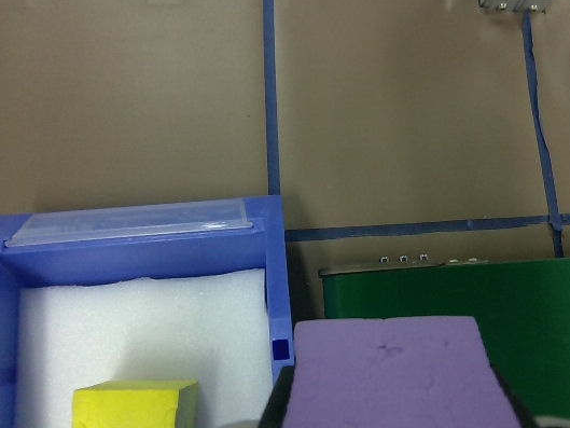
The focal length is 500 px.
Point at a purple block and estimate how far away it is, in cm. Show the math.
Location: (399, 395)
Opposite edges: (291, 394), (503, 394)
Size in pixels = 503 - 291 = 212 px
Real size ~ 5.3 cm
Distance from the camera = focal length * real size / size in pixels = 500 * 5.3 / 212 = 12.5 cm
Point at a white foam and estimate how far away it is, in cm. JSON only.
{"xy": [199, 328], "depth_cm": 37.2}
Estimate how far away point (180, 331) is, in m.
0.370
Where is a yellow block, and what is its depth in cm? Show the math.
Location: (119, 416)
Opposite edges: (72, 425), (194, 425)
Size in pixels = 194 - 72 = 122 px
Real size ~ 7.5 cm
Distance from the camera = focal length * real size / size in pixels = 500 * 7.5 / 122 = 30.7 cm
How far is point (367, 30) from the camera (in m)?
0.441
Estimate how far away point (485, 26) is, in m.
0.452
